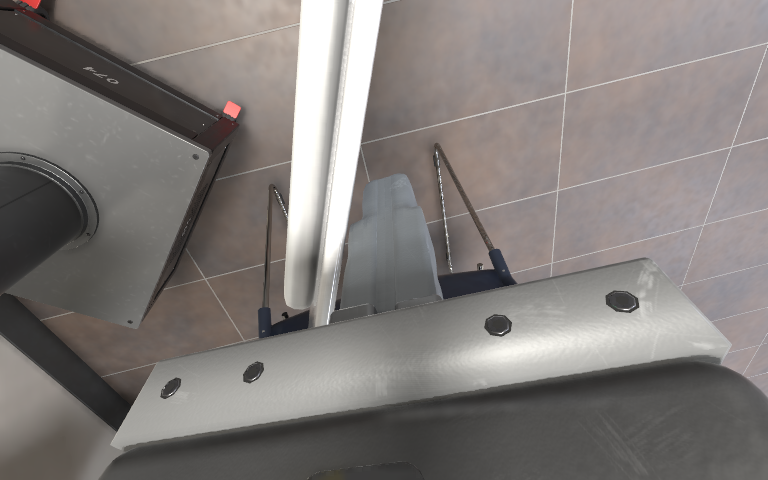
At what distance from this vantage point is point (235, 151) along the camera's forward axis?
2.997ft

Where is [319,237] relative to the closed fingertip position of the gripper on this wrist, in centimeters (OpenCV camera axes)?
(-3.5, 1.9, 1.4)

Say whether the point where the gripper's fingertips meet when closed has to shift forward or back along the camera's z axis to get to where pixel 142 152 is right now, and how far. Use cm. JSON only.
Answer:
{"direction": "forward", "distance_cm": 45.3}

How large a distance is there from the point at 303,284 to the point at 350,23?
0.397ft

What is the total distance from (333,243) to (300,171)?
1.75 inches

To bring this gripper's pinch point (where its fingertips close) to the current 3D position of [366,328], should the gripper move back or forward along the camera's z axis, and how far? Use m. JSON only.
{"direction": "back", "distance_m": 0.083}

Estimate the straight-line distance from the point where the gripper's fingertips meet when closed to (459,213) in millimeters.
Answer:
991

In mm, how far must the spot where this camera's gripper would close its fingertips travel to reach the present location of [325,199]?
32

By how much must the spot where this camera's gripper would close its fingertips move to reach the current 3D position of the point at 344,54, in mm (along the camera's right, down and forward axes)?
(-17, -45, -35)

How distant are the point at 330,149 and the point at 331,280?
0.190 feet

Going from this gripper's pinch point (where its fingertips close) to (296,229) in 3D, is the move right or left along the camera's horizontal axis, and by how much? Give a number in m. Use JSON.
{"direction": "left", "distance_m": 0.045}

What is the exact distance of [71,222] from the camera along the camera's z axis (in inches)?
23.89

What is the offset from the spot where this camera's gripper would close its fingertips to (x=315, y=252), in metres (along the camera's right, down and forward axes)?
(-0.038, 0.027, 0.016)

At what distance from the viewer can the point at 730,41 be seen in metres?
0.943

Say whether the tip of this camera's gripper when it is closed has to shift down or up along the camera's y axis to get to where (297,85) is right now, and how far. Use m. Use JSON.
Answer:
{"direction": "up", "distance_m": 0.041}

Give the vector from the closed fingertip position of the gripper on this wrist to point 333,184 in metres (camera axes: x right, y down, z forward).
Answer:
(-0.020, 0.002, -0.042)

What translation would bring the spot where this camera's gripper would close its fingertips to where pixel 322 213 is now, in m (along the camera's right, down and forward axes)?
(-0.033, 0.008, 0.008)

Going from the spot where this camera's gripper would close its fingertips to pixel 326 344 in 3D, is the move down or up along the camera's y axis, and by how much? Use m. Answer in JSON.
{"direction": "down", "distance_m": 0.042}

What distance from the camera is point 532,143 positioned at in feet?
3.343

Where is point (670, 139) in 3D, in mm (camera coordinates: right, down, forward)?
(918, -322, 1076)
